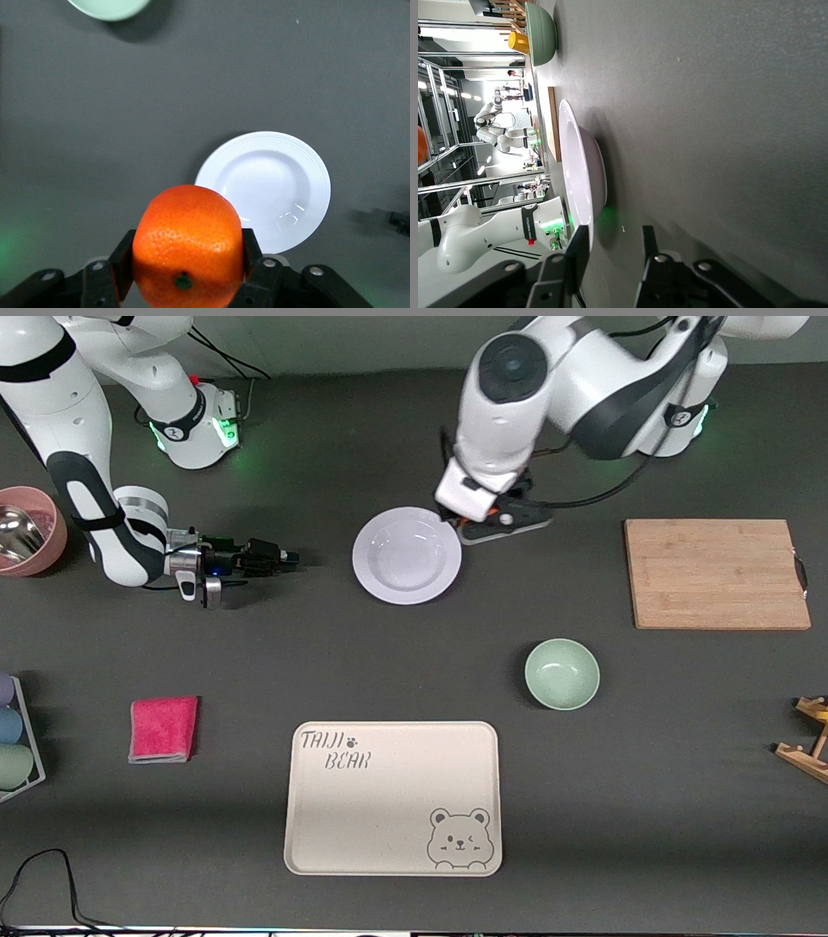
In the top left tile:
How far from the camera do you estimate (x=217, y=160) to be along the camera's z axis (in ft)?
1.275

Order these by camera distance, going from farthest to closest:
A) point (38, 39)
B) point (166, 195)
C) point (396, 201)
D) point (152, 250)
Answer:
1. point (396, 201)
2. point (38, 39)
3. point (166, 195)
4. point (152, 250)

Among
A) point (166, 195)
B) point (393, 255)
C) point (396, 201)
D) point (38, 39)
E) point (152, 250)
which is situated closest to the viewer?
point (152, 250)

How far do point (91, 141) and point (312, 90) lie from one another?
1.203 ft

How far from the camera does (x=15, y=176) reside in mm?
431

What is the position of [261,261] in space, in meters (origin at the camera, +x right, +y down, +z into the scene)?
(0.025, 0.049, 0.114)

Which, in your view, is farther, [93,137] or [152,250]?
[93,137]

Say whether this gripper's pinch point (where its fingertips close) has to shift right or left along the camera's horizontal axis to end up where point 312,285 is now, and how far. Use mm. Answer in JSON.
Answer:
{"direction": "right", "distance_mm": 53}

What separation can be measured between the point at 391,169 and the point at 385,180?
0.064ft

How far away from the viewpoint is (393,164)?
0.420 m

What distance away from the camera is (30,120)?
402 mm

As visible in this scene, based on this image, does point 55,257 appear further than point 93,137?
Yes

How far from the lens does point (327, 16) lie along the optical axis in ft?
1.170

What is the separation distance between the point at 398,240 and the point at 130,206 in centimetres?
50.4

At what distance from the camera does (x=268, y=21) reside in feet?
1.177

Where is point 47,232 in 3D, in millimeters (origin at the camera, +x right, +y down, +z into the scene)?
(-301, 143, 463)

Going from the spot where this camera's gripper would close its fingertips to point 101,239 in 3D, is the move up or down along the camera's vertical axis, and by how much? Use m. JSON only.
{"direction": "down", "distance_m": 0.093}

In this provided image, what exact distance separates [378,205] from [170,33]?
459 millimetres

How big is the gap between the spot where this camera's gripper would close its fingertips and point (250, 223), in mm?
302

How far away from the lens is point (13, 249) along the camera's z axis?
0.474 m

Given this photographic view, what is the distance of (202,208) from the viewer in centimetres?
14.5

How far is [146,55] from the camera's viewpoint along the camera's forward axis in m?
0.371

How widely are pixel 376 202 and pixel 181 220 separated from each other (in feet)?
1.454

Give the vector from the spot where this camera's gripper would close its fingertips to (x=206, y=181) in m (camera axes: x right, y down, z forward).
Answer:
(0.009, -0.023, 0.234)

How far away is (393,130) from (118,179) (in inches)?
18.45

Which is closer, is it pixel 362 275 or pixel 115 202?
pixel 115 202

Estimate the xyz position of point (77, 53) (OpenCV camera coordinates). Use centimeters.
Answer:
(-19.6, -15.6, 37.2)
